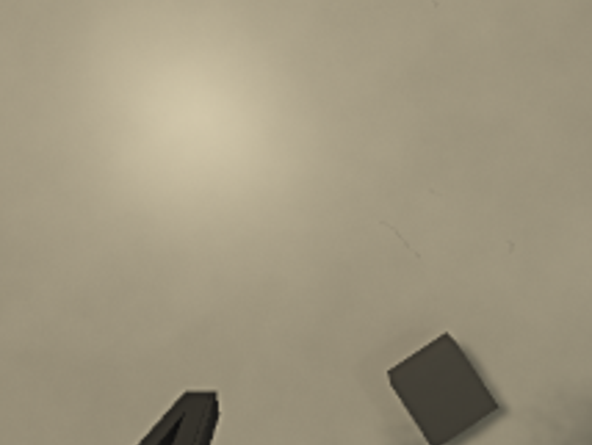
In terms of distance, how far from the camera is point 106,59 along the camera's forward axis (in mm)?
299

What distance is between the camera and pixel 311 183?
0.950ft

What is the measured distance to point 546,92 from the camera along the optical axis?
28.2 centimetres

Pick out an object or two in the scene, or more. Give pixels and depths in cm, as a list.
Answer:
- block [441, 391]: 25.3 cm

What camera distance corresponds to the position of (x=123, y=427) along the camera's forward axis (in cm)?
29.3

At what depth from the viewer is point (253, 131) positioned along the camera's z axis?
0.29 m

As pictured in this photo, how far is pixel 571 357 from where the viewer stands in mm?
277

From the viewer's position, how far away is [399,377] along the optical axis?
0.845 feet
